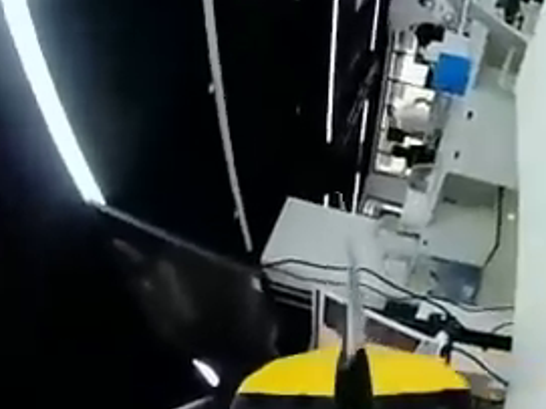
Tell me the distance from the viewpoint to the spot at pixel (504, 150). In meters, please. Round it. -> Around 2.64 meters.
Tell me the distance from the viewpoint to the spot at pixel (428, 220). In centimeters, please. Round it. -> Around 375 centimeters.
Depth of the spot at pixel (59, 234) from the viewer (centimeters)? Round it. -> Around 230 centimeters.
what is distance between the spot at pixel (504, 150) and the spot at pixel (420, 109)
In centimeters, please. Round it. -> Around 199 centimeters.
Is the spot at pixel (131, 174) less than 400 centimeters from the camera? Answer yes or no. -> Yes.
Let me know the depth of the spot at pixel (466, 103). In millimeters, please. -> Around 2573 millimeters.
